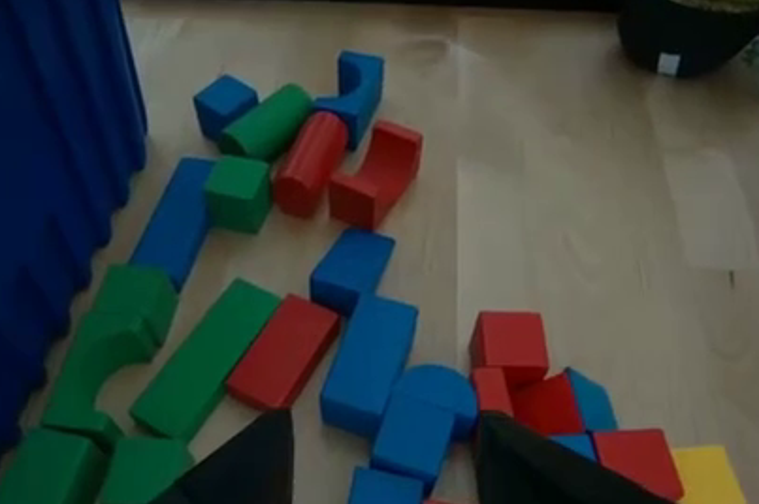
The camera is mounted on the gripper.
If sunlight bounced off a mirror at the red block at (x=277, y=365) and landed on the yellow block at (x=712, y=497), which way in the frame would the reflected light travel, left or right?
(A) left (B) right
(B)

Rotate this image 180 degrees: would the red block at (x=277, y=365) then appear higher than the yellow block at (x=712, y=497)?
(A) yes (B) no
(B)

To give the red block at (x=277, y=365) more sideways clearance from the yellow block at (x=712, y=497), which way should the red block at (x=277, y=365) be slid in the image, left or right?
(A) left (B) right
(A)

